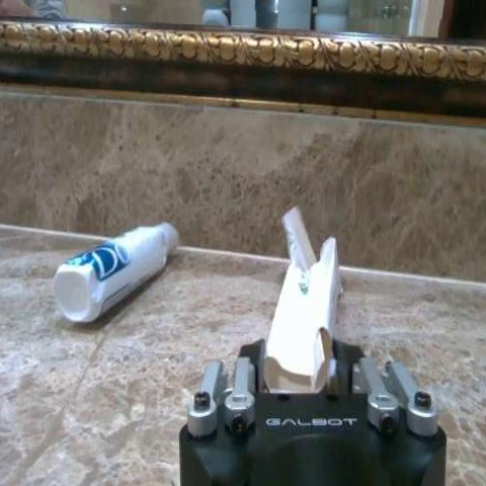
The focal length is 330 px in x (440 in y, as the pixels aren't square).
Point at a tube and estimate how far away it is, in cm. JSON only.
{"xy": [111, 269], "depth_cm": 25.3}
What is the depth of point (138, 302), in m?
0.28
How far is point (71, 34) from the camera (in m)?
0.34
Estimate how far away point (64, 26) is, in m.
0.35
